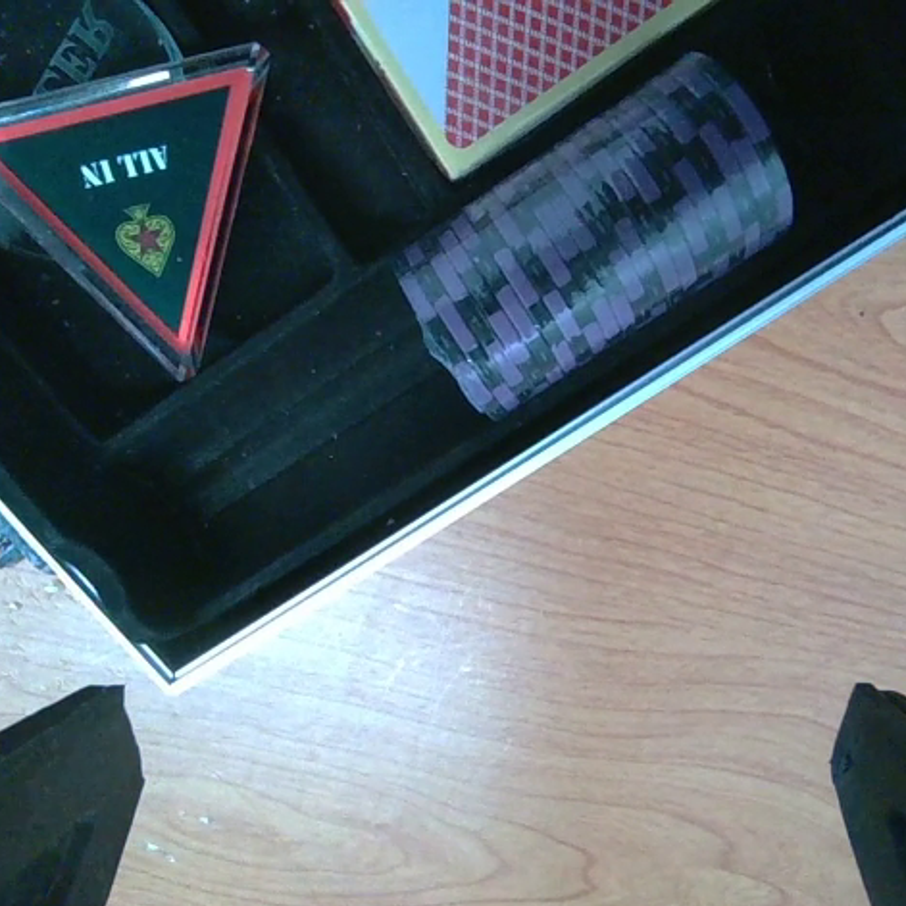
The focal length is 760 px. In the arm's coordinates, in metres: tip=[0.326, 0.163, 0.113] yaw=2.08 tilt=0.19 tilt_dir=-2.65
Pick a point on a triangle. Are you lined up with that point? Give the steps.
Triangle: at (118, 172)
Where the gripper would land: (490, 486)
Error right in the image ≈ -0.077 m
Error up in the image ≈ 0.075 m
Image right, in the arm's axes = (cos(yaw), sin(yaw)) = (cos(2.08), sin(2.08)) = (-0.487, 0.873)
Image up, in the arm's axes = (-sin(yaw), cos(yaw)) = (-0.873, -0.487)
Move = error right · image right + error up · image up = -0.077 · (-0.487, 0.873) + 0.075 · (-0.873, -0.487) = (-0.028, -0.104) m
New position = tip + move = (0.326, 0.163) + (-0.028, -0.104) = (0.298, 0.059) m
Distance to move = √((-0.028)² + (-0.104)²) = 0.108 m
Lined up (within 0.02 m)? 0.108 ≥ 0.02, so no
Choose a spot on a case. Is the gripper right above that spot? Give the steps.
Case: at (199, 508)
Where the gripper would land: (490, 486)
Error right in the image ≈ -0.074 m
Error up in the image ≈ -0.005 m
Image right, in the arm's axes = (cos(yaw), sin(yaw)) = (cos(2.08), sin(2.08)) = (-0.487, 0.873)
Image up, in the arm's axes = (-sin(yaw), cos(yaw)) = (-0.873, -0.487)
Move = error right · image right + error up · image up = -0.074 · (-0.487, 0.873) + (-0.005) · (-0.873, -0.487) = (0.040, -0.062) m
New position = tip + move = (0.326, 0.163) + (0.040, -0.062) = (0.366, 0.101) m
Distance to move = √(0.040² + (-0.062)²) = 0.074 m
Lined up (within 0.02 m)? 0.074 ≥ 0.02, so no
